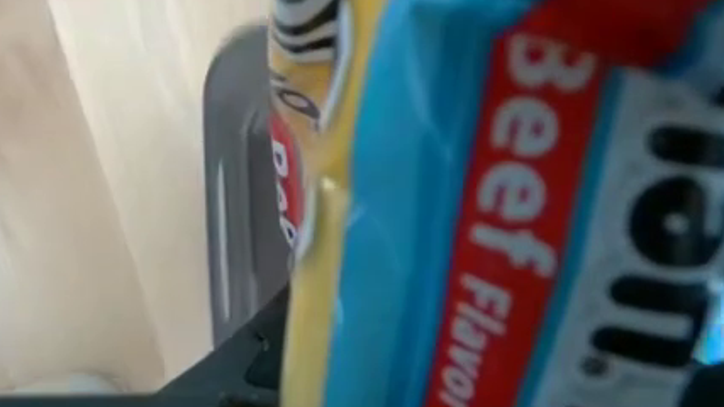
From where the picture was taken, the grey bin near <236, 212> is about 239 millimeters away.
The estimated depth of the Beef Flavor packet near <358, 382> from the camera is 58 millimeters.
The distance from the camera to the spot at pixel <83, 307> comes out to 231 millimeters.
By my estimate, the spot at pixel <22, 134> is 224 millimeters from the camera.
The scene depth at the spot at pixel <356, 121> is 58 millimeters.
distance from the spot at pixel <46, 41> to the spot at pixel <22, 134> is roughly 41 millimeters
